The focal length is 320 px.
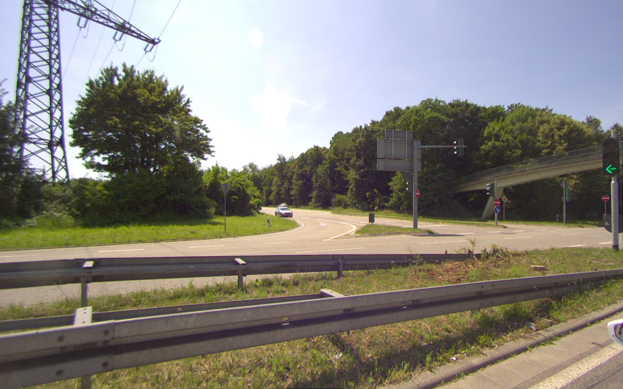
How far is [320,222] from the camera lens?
31.6m

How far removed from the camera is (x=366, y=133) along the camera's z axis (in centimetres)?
6392

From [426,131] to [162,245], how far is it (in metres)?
56.0

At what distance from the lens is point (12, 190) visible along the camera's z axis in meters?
18.1

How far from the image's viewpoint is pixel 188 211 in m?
24.5

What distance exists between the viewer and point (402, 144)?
2123 cm

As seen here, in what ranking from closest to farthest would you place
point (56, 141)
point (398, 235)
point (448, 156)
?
point (398, 235)
point (56, 141)
point (448, 156)

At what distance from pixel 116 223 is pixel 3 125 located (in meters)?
8.65

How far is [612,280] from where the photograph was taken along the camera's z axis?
576 cm

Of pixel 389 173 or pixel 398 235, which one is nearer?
pixel 398 235

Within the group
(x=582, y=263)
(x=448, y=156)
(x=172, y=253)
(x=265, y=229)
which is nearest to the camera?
(x=582, y=263)

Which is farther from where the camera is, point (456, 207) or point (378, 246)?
point (456, 207)

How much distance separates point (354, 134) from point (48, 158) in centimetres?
5993

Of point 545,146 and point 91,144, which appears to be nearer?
point 91,144

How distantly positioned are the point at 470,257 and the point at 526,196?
154ft

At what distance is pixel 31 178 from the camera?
749 inches

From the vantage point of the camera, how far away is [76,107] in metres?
23.7

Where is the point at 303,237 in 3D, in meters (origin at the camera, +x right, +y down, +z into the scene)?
(-0.51, 1.92, 15.74)

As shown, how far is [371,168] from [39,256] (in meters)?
57.8

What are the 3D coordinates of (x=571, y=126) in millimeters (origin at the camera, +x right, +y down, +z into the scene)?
(37968, -9969, 46993)

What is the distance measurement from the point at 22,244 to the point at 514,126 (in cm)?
6033

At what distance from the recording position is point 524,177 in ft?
127

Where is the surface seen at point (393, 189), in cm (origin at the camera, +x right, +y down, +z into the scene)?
(1381, -131, 5541)
